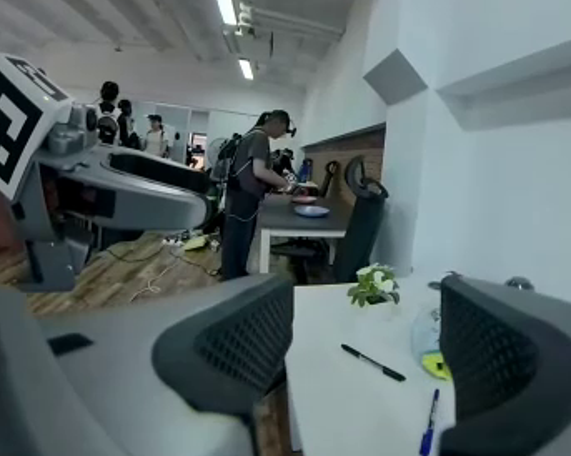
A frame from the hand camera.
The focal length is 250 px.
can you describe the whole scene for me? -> a gripper with dark textured fingers is over a white table that has a couple of pens and a small leafy plant on it. behind it, a person wearing a cap and a backpack stands at a dark-topped table with some dishes on it. more people are further back in the room, which has white walls and a wood-look floor.
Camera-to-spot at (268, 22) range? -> Roughly 7.9 feet from the viewpoint.
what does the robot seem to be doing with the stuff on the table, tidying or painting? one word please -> tidying
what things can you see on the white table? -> two pens, a plant with pale flowers, and a clear item with something yellow-green
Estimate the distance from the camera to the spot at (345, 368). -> Roughly 1.6 feet.
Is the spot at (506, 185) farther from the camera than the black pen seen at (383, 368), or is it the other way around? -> The spot at (506, 185).
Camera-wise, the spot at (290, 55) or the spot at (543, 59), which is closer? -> Should be the spot at (543, 59).
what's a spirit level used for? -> checking if a surface is level or plumb
